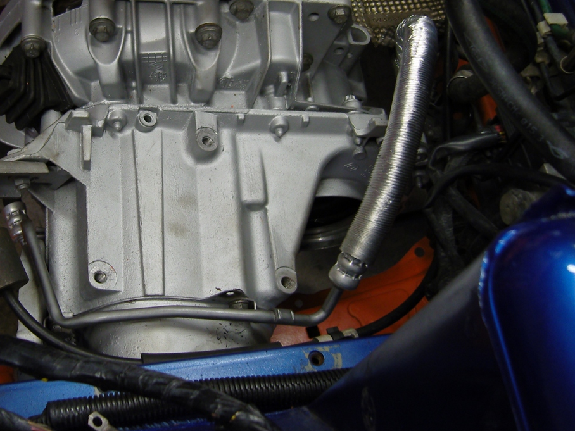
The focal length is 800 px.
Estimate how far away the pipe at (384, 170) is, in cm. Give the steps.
Opposite edges: (426, 16), (349, 290)
Actual size ~ 23.1 cm
Size in pixels = sqrt((426 - 349)**2 + (290 - 16)**2) = 285 px
Depth = focal length * actual size / size in pixels = 800 * 23.1 / 285 = 64.8 cm
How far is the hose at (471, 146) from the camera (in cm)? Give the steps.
Opposite edges: (428, 164), (505, 138)
Actual size ~ 8.7 cm
Size in pixels = sqrt((505 - 428)**2 + (164 - 138)**2) = 81 px
Depth = focal length * actual size / size in pixels = 800 * 8.7 / 81 = 85.9 cm
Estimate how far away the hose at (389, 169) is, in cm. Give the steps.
Opposite edges: (427, 17), (352, 289)
Actual size ~ 22.9 cm
Size in pixels = sqrt((427 - 352)**2 + (289 - 17)**2) = 282 px
Depth = focal length * actual size / size in pixels = 800 * 22.9 / 282 = 65.0 cm
